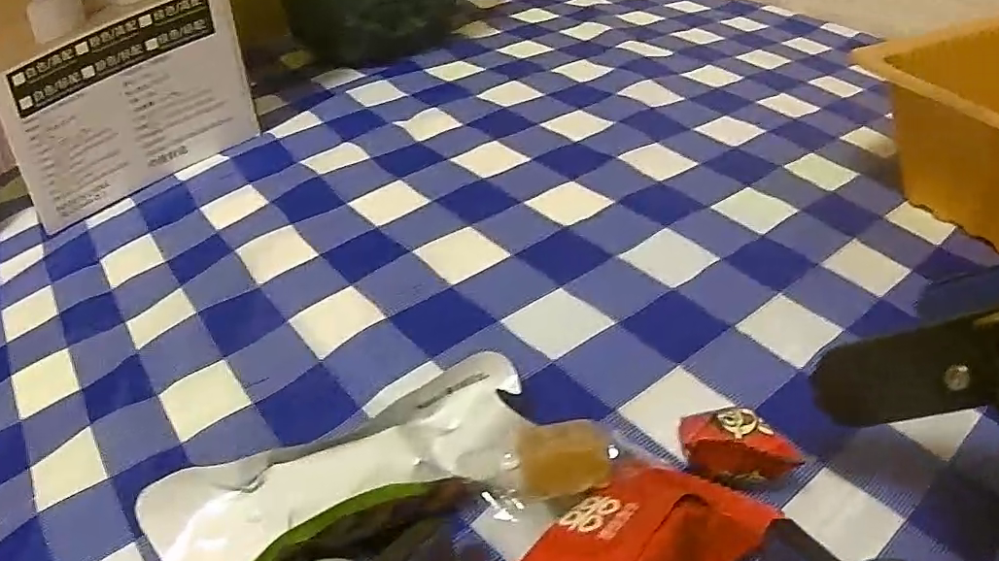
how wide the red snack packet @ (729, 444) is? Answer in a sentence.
Width-wise, the red snack packet @ (729, 444) comes in at 1.0in.
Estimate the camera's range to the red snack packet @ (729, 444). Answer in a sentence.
The camera sees the red snack packet @ (729, 444) at a depth of 7.0in.
